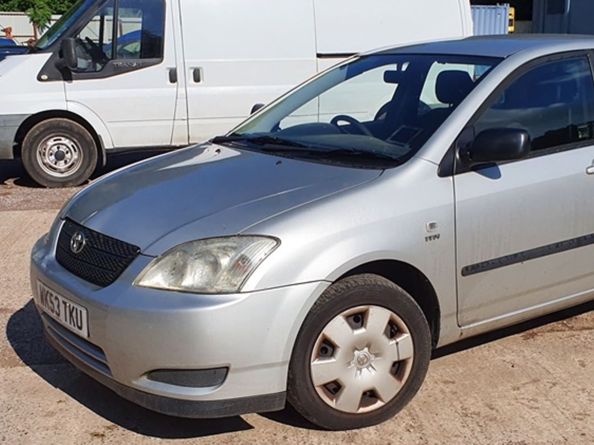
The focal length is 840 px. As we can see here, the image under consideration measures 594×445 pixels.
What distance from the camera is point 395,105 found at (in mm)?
4313

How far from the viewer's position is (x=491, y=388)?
3.95 meters

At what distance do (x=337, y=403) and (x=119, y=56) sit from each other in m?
6.55

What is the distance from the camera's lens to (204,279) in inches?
128

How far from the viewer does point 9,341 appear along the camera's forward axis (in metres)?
4.75

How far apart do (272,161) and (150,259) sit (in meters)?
0.95

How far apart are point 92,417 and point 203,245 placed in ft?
3.50

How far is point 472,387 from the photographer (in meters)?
3.98

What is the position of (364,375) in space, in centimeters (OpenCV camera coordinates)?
(29, 64, 350)

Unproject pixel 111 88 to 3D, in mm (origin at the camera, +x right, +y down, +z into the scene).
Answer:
(-1993, -1439, 9185)

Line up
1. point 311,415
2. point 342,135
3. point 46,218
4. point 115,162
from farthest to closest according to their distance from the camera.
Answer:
1. point 115,162
2. point 46,218
3. point 342,135
4. point 311,415

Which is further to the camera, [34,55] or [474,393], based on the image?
[34,55]

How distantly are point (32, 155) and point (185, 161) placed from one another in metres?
5.47

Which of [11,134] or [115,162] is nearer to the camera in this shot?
[11,134]

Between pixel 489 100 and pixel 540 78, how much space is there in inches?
16.7

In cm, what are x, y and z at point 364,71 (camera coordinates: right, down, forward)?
(38, -86, 477)

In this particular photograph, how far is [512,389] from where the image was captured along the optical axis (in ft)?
12.9

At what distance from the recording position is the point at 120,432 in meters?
3.62

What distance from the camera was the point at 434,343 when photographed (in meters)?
3.82

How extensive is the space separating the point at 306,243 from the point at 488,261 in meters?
0.99

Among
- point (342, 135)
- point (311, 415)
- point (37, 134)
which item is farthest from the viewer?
point (37, 134)

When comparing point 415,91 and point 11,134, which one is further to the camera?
point 11,134

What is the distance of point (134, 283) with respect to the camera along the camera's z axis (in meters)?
3.32
